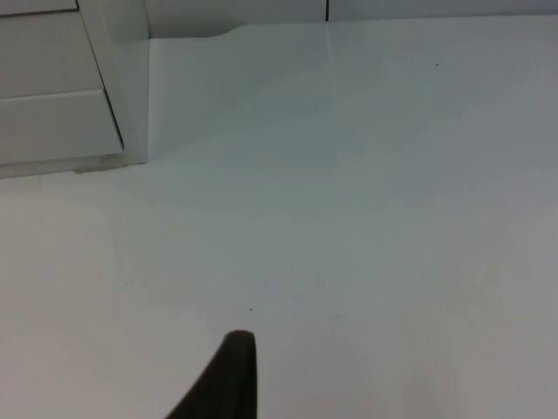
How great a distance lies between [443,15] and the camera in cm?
71.9

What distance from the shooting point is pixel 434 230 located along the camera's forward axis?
492 mm

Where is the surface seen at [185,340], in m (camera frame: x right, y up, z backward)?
(-0.074, -0.092, -0.427)

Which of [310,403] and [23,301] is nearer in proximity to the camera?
[310,403]

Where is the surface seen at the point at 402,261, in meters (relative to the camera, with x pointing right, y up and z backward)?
(0.110, -0.033, -0.471)

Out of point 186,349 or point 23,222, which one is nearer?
point 186,349

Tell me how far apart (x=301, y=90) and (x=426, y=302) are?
0.991ft

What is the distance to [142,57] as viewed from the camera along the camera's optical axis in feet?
2.011

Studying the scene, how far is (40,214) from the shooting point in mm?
511

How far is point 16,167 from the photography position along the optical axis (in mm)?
531

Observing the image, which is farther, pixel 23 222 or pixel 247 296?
pixel 23 222

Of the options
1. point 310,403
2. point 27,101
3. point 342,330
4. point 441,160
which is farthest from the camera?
point 441,160

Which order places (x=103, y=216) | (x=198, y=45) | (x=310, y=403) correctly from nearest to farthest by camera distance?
(x=310, y=403)
(x=103, y=216)
(x=198, y=45)

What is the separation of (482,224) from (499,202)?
35mm

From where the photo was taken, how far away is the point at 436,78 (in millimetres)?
634

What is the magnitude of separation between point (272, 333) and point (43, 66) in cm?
29.3

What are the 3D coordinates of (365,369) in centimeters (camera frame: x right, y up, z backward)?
(6.7, -11.1, -40.9)

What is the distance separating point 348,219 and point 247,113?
0.186m

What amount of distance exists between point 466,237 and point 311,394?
20.6 centimetres

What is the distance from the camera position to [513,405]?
390 millimetres

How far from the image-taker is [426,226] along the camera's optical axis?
0.495 m

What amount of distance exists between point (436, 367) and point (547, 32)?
1.661ft

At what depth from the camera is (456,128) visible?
1.897 feet
